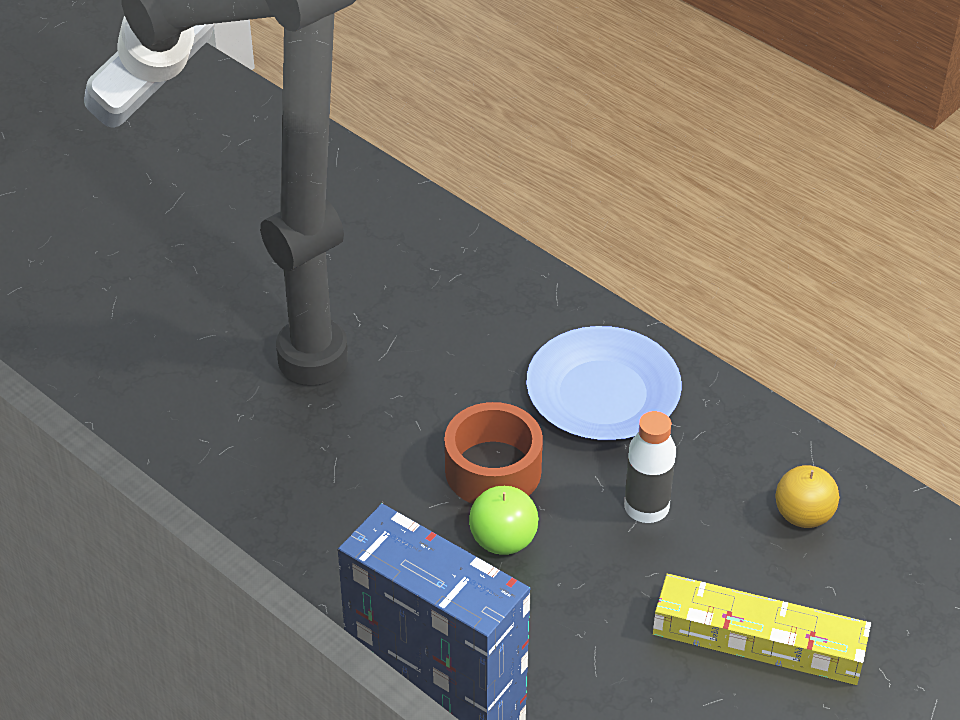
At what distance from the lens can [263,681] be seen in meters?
1.188

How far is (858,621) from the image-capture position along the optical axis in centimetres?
175.6

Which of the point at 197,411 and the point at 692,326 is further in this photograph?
the point at 692,326

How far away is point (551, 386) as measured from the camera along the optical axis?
6.543 ft

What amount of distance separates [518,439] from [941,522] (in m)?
0.423

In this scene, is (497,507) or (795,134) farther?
(795,134)

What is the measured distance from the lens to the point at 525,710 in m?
1.689

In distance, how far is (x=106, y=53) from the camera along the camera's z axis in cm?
239.0

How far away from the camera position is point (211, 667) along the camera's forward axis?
1.240m

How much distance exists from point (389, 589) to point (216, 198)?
76.6 cm

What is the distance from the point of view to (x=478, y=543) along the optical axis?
6.114 ft

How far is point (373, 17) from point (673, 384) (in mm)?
1684

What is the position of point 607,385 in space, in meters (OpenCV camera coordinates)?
(0.132, 0.026, 2.002)

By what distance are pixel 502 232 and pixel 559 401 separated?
26.8 cm

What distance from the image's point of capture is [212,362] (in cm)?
202.8

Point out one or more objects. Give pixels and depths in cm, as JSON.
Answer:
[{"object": "bottle", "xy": [650, 469], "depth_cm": 182.4}, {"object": "box", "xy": [437, 616], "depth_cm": 155.5}]

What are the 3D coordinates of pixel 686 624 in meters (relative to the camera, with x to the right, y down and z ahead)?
(0.189, 0.242, 1.763)

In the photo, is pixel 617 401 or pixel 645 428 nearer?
pixel 645 428
